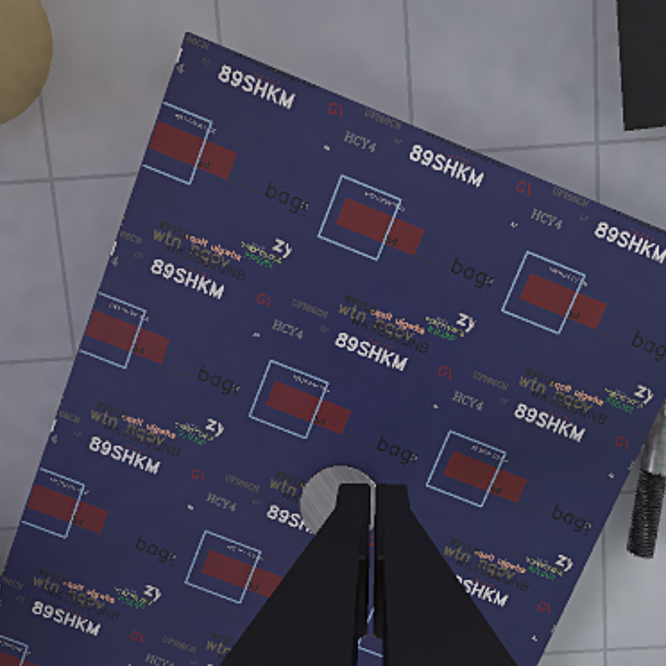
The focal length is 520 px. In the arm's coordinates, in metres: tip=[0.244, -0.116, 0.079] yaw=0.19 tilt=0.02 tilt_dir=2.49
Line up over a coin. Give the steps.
Coin: at (324, 489)
Going straight down, the gripper lands at: (374, 473)
Gap right in the picture ~ -0.013 m
Gap up in the picture ~ -0.005 m
Picture right, in the arm's axes = (cos(yaw), sin(yaw)) = (cos(0.19), sin(0.19)) = (0.982, 0.189)
Picture up, in the arm's axes = (-sin(yaw), cos(yaw)) = (-0.189, 0.982)
Move = gap right * picture right + gap up * picture up = -0.013 * (0.982, 0.189) + (-0.005) * (-0.189, 0.982) = (-0.012, -0.007) m
Target = tip + move = (0.244, -0.116) + (-0.012, -0.007) = (0.232, -0.123) m
Length of the move = sqrt((-0.012)**2 + (-0.007)**2) = 0.014 m
Lined up to begin with (within 0.02 m)? 0.014 < 0.02, so yes
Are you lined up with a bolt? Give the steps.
Bolt: at (656, 475)
Going straight down, the gripper lands at: (374, 473)
Gap right in the picture ~ 0.086 m
Gap up in the picture ~ -0.004 m
Picture right, in the arm's axes = (cos(yaw), sin(yaw)) = (cos(0.19), sin(0.19)) = (0.982, 0.189)
Picture up, in the arm's axes = (-sin(yaw), cos(yaw)) = (-0.189, 0.982)
Move = gap right * picture right + gap up * picture up = 0.086 * (0.982, 0.189) + (-0.004) * (-0.189, 0.982) = (0.085, 0.012) m
Target = tip + move = (0.244, -0.116) + (0.085, 0.012) = (0.329, -0.104) m
Length of the move = sqrt(0.085**2 + 0.012**2) = 0.086 m
Lined up (within 0.02 m)? 0.086 >= 0.02, so no
